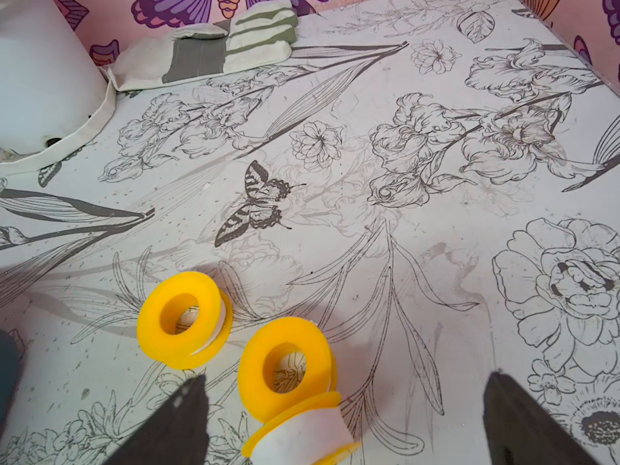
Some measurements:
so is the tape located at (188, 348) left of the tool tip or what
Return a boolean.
true

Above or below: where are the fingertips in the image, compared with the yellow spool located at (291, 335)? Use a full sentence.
In the image, the fingertips are below the yellow spool located at (291, 335).

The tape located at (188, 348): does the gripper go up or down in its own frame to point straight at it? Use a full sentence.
To aim directly at the tape located at (188, 348), the end effector must shift, in its own frame, down.

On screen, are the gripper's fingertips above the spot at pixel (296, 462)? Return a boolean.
True.

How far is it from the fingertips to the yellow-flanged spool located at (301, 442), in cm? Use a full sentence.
Measured from the fingertips, the yellow-flanged spool located at (301, 442) is 9.3 centimeters away.

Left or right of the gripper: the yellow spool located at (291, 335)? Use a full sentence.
Relative to the gripper, the yellow spool located at (291, 335) is on the left.

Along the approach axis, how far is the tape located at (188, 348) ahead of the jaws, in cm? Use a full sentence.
The forward distance from the fingertips along the gripper's axis to the tape located at (188, 348) is 9.9 centimeters.

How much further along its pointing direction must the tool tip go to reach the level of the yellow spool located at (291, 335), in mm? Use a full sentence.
The approach depth from the fingertips to the yellow spool located at (291, 335) is about 101 millimeters.

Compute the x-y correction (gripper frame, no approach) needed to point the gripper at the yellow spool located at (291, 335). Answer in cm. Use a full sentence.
To center the yellow spool located at (291, 335) on the tool axis, the gripper moves 3.7 centimeters to the left and 8.5 centimeters down.

